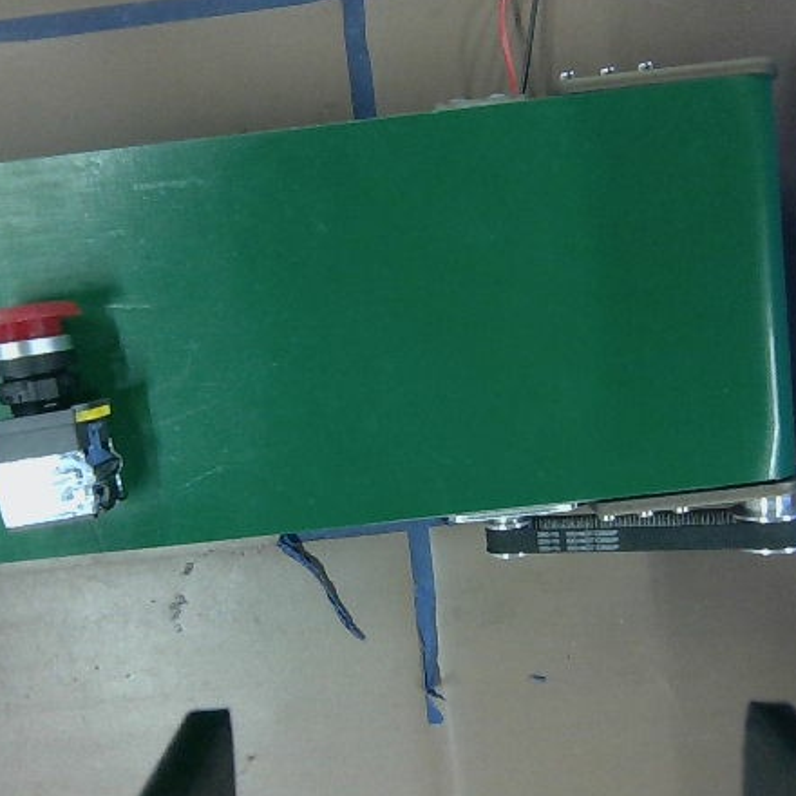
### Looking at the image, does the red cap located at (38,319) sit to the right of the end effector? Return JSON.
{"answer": false}

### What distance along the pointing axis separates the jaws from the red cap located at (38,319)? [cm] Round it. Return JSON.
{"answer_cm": 16}

